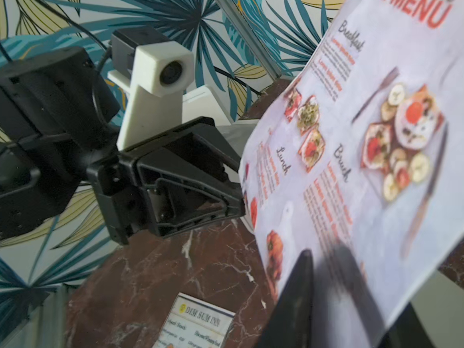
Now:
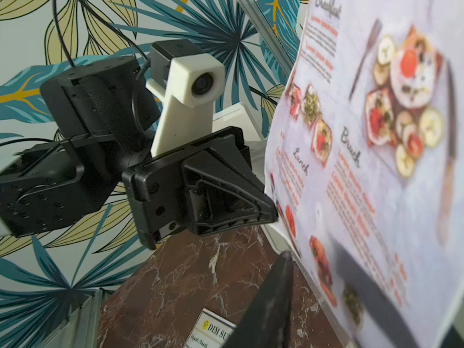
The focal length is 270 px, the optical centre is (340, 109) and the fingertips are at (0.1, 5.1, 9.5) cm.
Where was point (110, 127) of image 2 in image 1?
[63, 126]
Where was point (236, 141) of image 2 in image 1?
[208, 131]
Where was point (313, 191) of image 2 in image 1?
[288, 190]
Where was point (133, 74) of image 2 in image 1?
[84, 67]
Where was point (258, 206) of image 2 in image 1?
[226, 201]
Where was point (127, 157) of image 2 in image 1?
[88, 155]
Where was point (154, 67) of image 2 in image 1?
[116, 56]
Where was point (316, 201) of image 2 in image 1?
[289, 200]
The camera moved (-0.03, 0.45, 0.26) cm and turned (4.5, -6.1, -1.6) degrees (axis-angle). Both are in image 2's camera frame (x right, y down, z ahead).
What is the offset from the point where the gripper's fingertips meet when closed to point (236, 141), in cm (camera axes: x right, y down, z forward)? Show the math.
In image 1: (208, 131)
Lens distortion: small
Corrected for the turn = (208, 131) rotated by (-4.5, 6.1, 1.6) degrees = (240, 148)
Disparity in y = 148 - 141 = 7 px, too small to triangulate
Estimated depth ≈ 26.2 cm
Right of the camera ≈ -10.1 cm
Down from the camera ≈ 2.9 cm
Offset = (right, down, depth) - fingertips = (-10.1, 2.9, 26.2) - (0.1, 5.1, 9.5) = (-10.2, -2.2, 16.7) cm
Between the fingers? no
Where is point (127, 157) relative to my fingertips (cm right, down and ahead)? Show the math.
In image 1: (88, 155)
Lens distortion: small
Corrected for the turn = (88, 155) rotated by (-4.5, 6.1, 1.6) degrees = (133, 166)
Disparity in y = 166 - 157 = 9 px, too small to triangulate
Estimated depth ≈ 25.2 cm
Right of the camera ≈ -19.9 cm
Down from the camera ≈ 4.2 cm
Offset = (right, down, depth) - fingertips = (-19.9, 4.2, 25.2) - (0.1, 5.1, 9.5) = (-20.0, -0.9, 15.7) cm
Between the fingers? no
